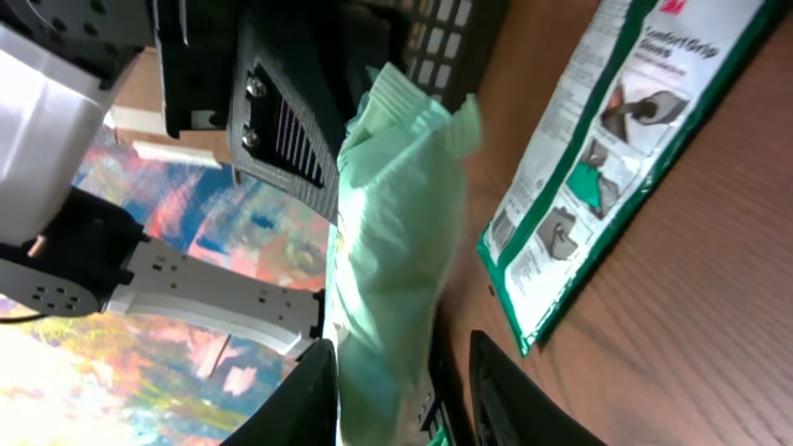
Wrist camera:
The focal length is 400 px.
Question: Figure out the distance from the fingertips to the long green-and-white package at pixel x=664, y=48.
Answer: 24.5 cm

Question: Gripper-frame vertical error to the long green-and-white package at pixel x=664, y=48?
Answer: Up by 6.6 cm

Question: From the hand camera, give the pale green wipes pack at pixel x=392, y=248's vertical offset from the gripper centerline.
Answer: Up by 3.6 cm

